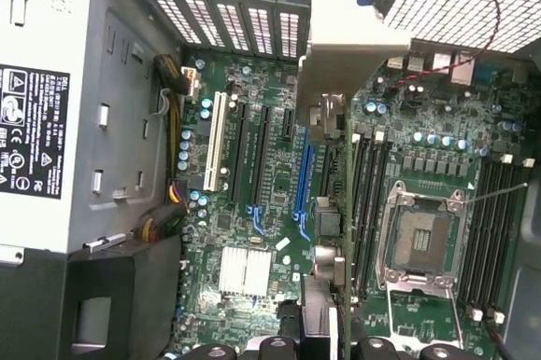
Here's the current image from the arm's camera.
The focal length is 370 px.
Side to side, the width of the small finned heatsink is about 0.045 m.
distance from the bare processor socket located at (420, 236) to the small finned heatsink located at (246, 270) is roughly 0.163 m
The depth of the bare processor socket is 0.339 m.
